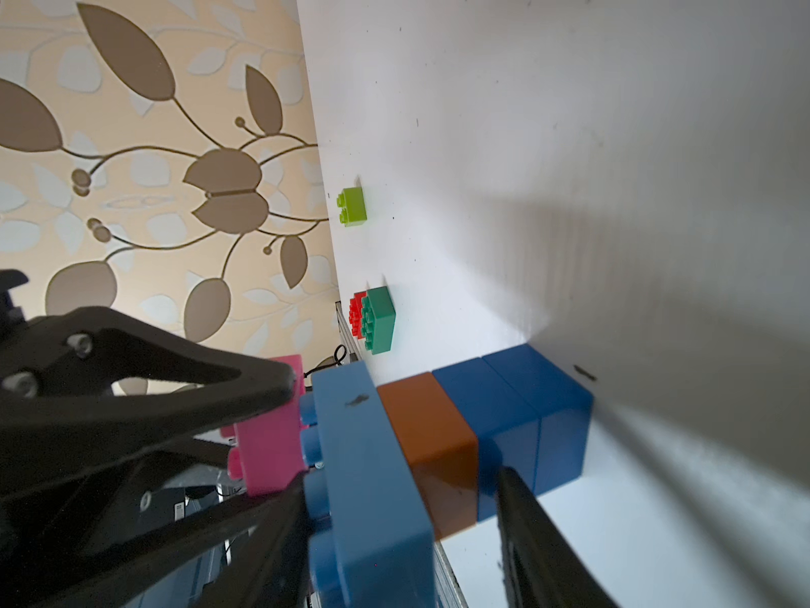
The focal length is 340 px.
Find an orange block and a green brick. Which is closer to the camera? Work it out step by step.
Orange block: at (439, 442), depth: about 8.2 cm
Green brick: at (378, 307), depth: about 29.0 cm
Depths: 8.2 < 29.0
Closer: orange block
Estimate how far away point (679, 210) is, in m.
0.065
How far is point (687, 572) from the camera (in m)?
0.078
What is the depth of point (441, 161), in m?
0.149
